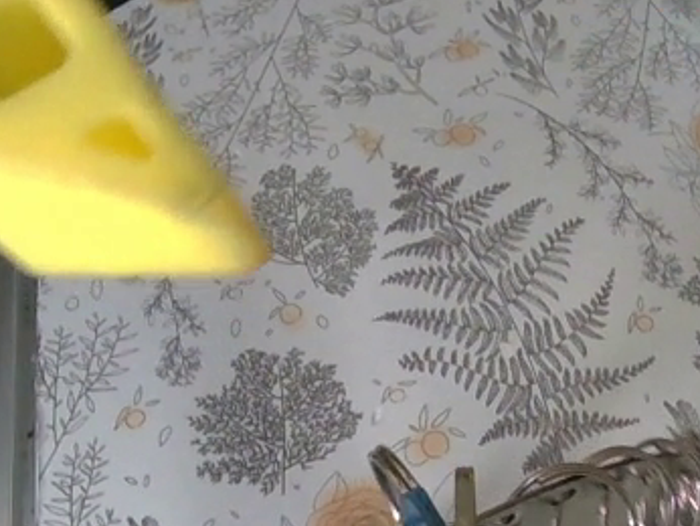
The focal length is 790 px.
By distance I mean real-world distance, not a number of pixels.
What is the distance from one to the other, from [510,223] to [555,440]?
102 mm

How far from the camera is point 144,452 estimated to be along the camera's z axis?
298mm

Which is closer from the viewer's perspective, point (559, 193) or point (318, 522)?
point (318, 522)

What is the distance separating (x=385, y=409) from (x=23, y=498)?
13.7cm

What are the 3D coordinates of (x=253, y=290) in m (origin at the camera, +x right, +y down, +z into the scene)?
(-0.039, 0.012, 0.336)

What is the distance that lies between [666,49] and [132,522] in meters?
0.333

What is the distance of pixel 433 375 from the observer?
305mm

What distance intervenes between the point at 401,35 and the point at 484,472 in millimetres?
238

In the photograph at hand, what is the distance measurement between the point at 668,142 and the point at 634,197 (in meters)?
0.039

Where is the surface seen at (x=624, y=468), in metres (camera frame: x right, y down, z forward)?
(0.100, 0.075, 0.275)

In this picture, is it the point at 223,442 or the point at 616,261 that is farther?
the point at 616,261

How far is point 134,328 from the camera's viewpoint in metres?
0.330

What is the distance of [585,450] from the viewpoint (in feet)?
0.923

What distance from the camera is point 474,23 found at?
41.9 cm

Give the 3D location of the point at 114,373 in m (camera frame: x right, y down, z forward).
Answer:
(-0.092, 0.044, 0.319)

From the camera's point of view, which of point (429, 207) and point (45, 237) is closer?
point (45, 237)

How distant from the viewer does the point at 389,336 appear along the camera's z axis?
317 mm

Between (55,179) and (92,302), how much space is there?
273mm

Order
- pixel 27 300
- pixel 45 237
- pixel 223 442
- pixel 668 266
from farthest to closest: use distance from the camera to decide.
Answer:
pixel 27 300 > pixel 668 266 > pixel 223 442 > pixel 45 237

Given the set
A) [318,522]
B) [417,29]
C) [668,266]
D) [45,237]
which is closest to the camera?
[45,237]

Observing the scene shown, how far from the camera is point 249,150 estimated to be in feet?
1.247

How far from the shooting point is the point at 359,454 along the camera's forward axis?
0.289 metres

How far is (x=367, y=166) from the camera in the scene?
36.9 cm
